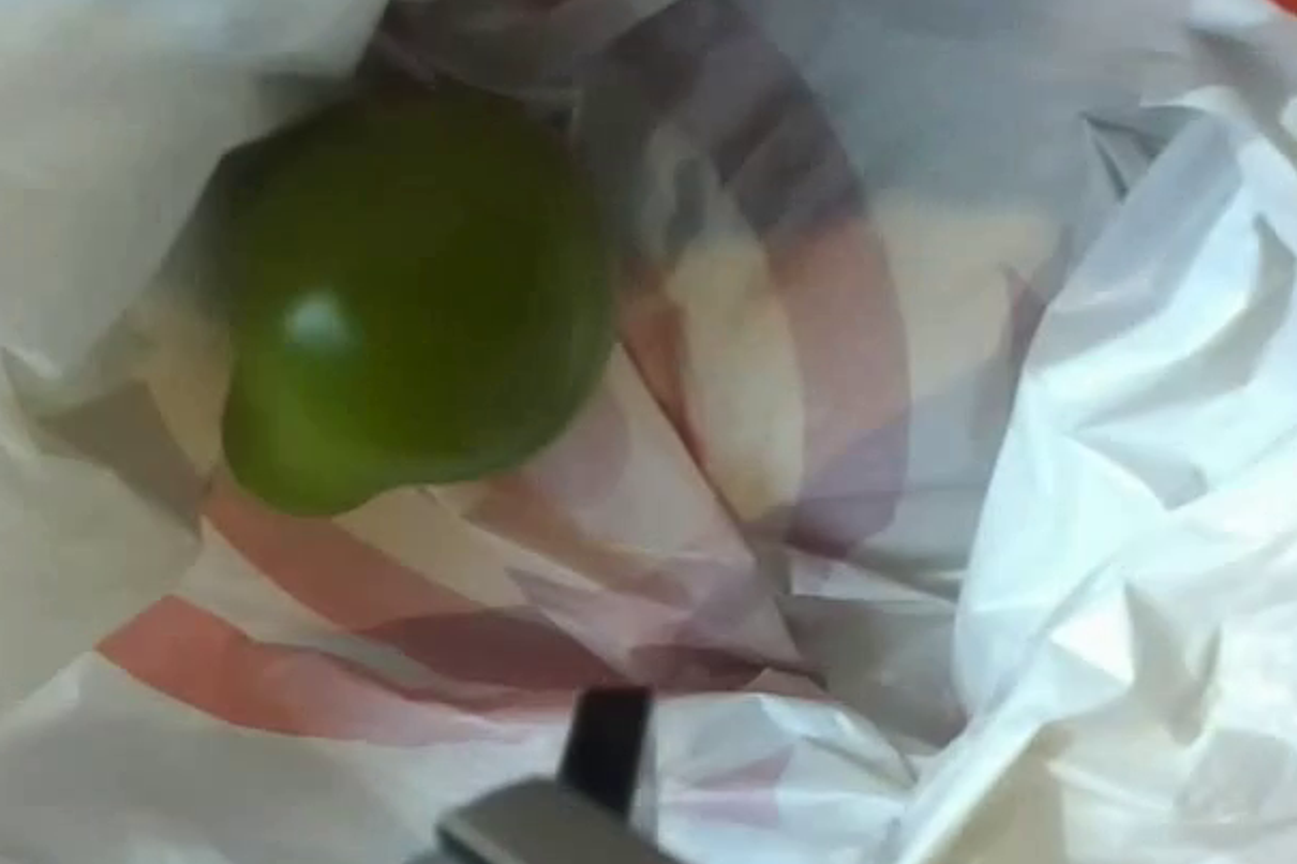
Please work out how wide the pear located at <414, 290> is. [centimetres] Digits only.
6.8
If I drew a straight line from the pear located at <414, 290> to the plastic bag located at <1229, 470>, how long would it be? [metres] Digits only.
0.139
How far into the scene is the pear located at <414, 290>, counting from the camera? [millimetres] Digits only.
249
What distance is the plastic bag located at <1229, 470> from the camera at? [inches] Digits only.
10.6
